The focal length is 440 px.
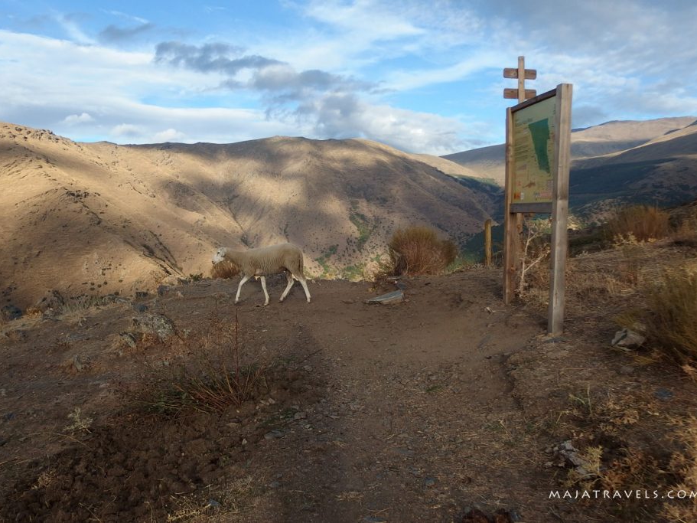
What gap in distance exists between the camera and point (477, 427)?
3.99 meters

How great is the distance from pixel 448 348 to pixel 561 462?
2.89m

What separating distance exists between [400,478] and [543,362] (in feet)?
7.49

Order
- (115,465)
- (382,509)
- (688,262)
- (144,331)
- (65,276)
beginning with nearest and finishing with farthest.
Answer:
1. (382,509)
2. (115,465)
3. (688,262)
4. (144,331)
5. (65,276)

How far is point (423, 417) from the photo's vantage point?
4364 millimetres

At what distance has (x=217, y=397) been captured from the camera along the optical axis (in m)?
4.73

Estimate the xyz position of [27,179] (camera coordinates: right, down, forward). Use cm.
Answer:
(-2445, -623, 3266)

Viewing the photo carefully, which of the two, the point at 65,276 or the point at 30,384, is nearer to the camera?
the point at 30,384

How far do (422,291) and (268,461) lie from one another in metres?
5.81

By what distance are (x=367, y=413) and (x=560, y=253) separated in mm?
3035

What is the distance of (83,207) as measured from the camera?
1231 inches

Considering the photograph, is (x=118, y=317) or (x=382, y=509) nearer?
(x=382, y=509)

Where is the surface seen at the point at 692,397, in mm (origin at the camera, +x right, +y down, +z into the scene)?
(2716, 1075, 3498)

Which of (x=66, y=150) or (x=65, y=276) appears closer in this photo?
(x=65, y=276)

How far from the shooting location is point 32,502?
11.4 feet

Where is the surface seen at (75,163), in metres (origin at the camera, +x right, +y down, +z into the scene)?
(-26.49, -9.49, 41.71)

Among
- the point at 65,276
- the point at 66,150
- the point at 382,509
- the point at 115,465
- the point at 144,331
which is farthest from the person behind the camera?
the point at 66,150

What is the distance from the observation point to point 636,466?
9.52 ft

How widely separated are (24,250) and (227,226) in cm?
2499

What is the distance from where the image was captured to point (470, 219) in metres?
58.3

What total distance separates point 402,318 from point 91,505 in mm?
5516

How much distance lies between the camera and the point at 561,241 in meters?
5.36

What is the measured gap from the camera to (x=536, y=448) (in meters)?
3.50
